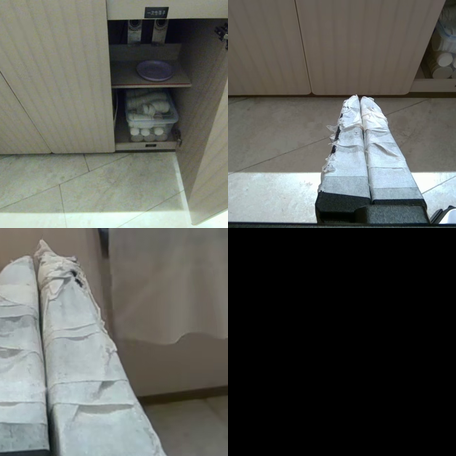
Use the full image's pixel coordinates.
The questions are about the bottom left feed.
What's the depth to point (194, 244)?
~69.4cm

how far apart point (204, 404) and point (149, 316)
~31.0cm

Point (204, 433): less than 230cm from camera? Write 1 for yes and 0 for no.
1

